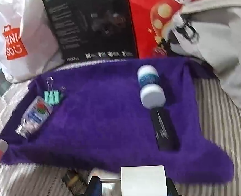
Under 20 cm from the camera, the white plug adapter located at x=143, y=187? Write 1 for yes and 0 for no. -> 1
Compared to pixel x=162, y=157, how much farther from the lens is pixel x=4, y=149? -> 3.1 cm
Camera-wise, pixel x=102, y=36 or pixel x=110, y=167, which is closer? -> pixel x=110, y=167
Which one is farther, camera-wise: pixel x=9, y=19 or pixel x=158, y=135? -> pixel x=9, y=19
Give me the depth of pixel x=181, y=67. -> 28.2 cm
